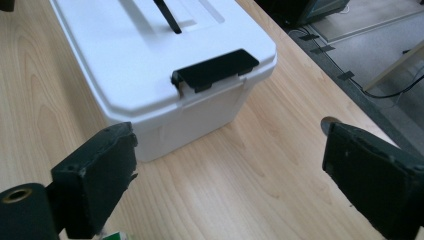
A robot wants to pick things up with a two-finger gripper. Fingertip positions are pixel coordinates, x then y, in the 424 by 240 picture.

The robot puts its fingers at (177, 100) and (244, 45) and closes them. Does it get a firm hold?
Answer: Yes

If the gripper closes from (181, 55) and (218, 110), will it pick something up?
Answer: Yes

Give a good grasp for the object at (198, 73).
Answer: [[202, 54], [233, 95]]

